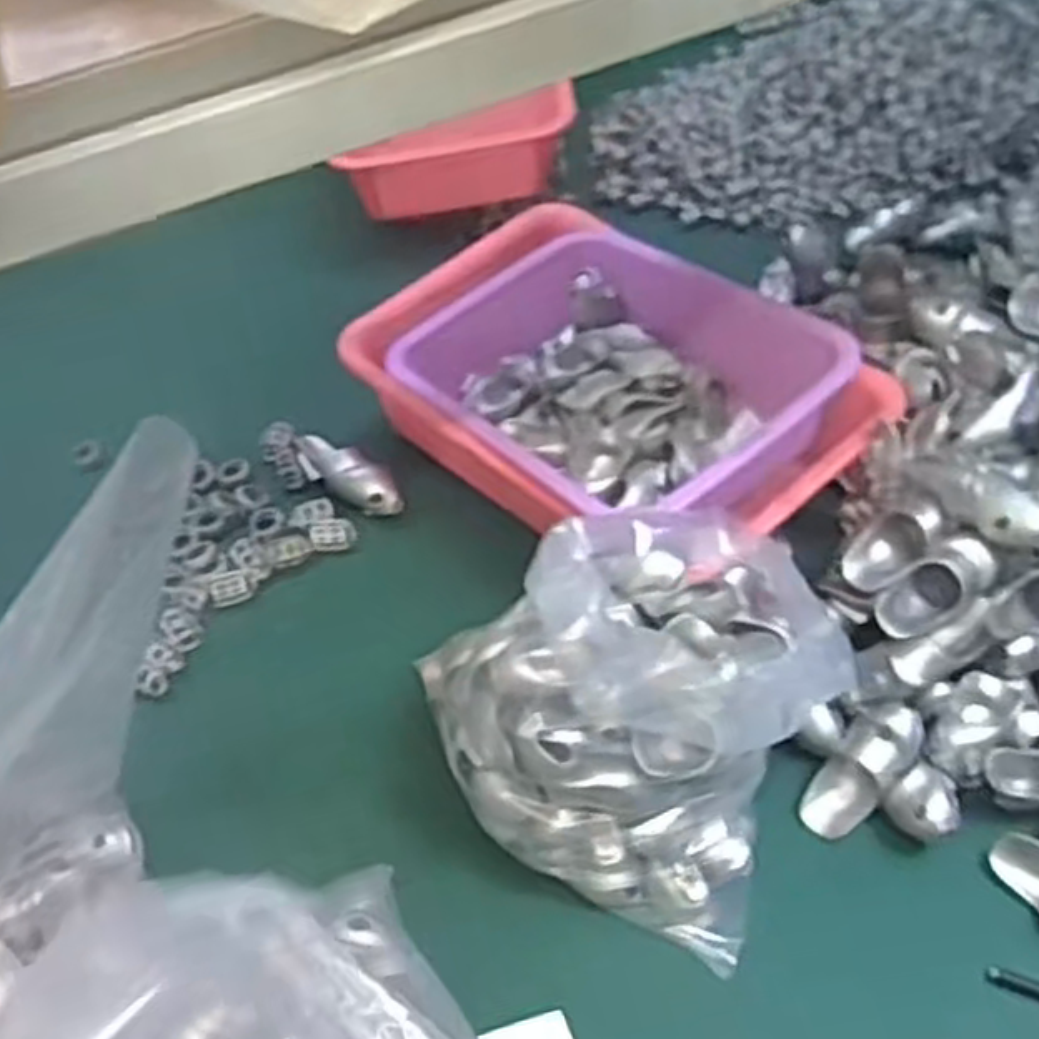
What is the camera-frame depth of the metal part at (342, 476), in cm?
89.4
